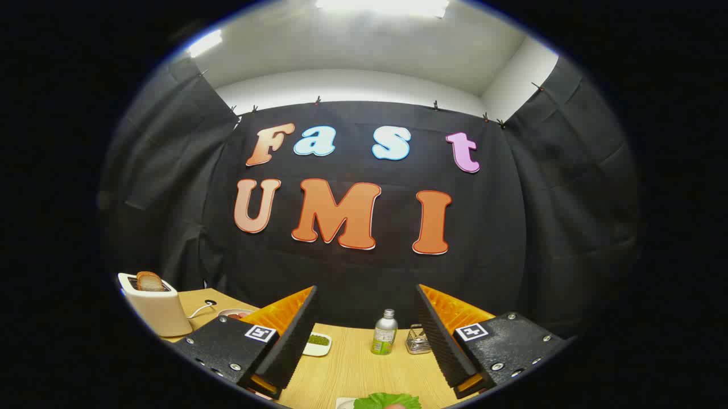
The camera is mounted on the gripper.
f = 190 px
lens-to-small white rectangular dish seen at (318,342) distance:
0.415 meters.
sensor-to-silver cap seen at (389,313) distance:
0.419 meters.
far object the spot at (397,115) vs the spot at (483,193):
The spot at (397,115).
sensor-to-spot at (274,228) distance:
0.815 meters.
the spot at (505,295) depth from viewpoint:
0.661 meters.
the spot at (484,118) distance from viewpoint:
0.989 meters.
